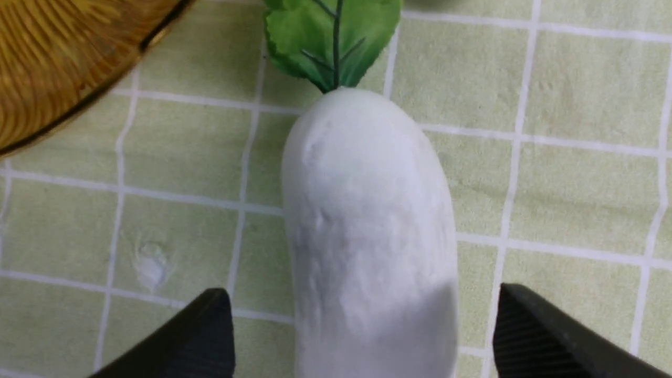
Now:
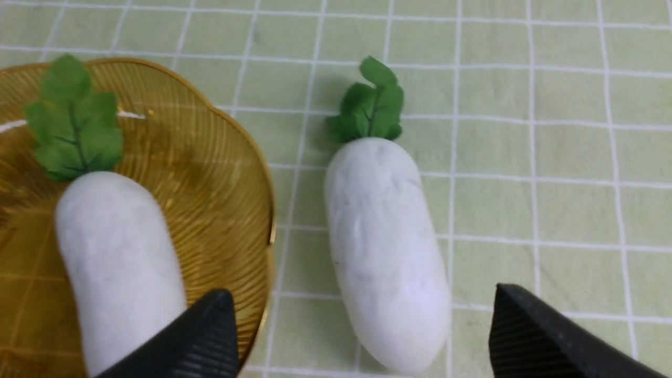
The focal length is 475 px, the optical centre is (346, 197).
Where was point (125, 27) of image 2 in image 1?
out of view
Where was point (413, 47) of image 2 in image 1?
out of view
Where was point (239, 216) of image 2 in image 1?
out of view
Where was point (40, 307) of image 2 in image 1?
out of view
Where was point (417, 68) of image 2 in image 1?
out of view
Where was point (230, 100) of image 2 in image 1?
out of view
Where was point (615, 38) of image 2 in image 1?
out of view
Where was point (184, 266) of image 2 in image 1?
out of view
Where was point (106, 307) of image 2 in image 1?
out of view
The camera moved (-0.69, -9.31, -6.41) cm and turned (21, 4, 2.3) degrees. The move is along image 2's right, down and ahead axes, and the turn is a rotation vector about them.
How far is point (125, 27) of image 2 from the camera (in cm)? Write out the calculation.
In image 1: out of view, so can't triangulate
Depth by eye ≈ 33.2 cm
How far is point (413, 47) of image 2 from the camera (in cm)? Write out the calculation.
In image 1: out of view, so can't triangulate
Depth by eye ≈ 31.8 cm
